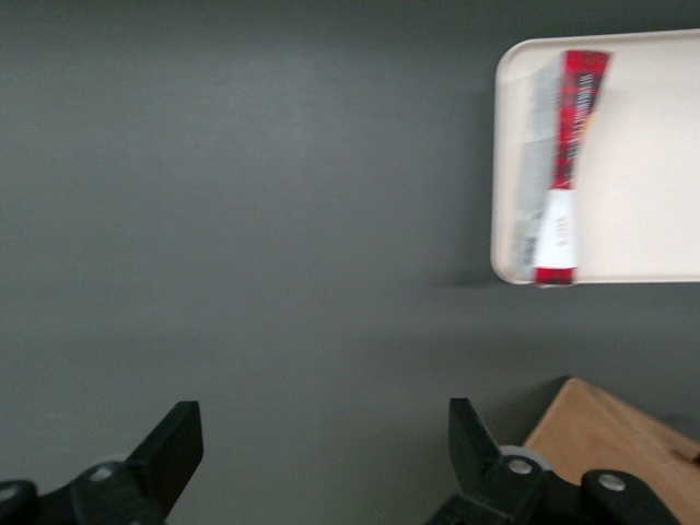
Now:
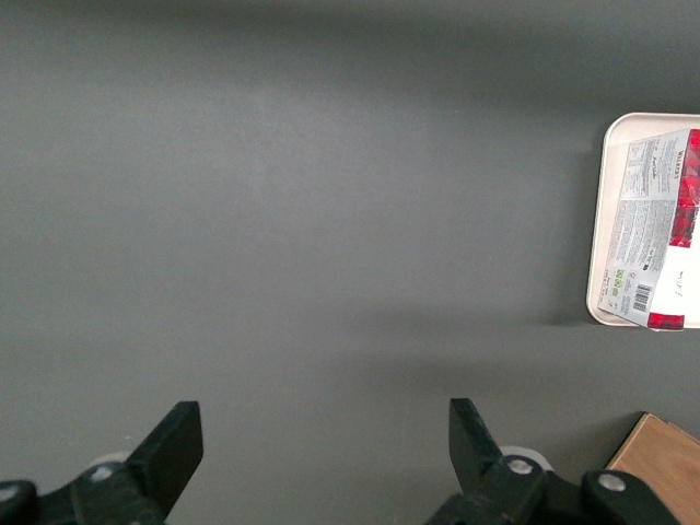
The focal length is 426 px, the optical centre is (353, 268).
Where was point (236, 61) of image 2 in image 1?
[94, 28]
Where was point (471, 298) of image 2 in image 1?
[367, 262]
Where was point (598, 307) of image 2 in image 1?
[506, 265]
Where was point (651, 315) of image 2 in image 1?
[535, 270]
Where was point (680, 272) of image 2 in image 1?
[562, 219]
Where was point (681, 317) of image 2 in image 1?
[570, 270]
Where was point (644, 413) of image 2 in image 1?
[567, 378]
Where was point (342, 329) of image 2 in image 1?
[238, 303]
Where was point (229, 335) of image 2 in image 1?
[128, 314]
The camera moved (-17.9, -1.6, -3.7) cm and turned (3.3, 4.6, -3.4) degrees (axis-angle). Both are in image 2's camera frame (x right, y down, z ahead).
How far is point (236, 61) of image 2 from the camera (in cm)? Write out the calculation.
Match in image 1: (94, 28)
Lens distortion: small
Without the rotation = (94, 28) rotated by (-3.3, -4.6, 3.4) degrees = (69, 32)
Shift in x = 69 - 236 = -167 px
Pixels from centre = 69 - 353 = -284 px
Depth = (focal length · move right - pixels from centre · move ahead) / shift = (426 · (-17.9) - (-284) · (-3.7)) / (-167) = (-7625.4 - 1050.8) / (-167) = -8676.2 / (-167) = 52.0 cm
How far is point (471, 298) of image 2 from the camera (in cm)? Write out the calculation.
Match in image 1: (367, 262)
Lens distortion: small
Without the rotation = (367, 262) rotated by (-3.3, -4.6, 3.4) degrees = (332, 286)
Shift in x = 332 - 471 = -139 px
Pixels from centre = 332 - 353 = -21 px
Depth = (focal length · move right - pixels from centre · move ahead) / shift = (426 · (-17.9) - (-21) · (-3.7)) / (-139) = (-7625.4 - 77.7) / (-139) = -7703.1 / (-139) = 55.4 cm
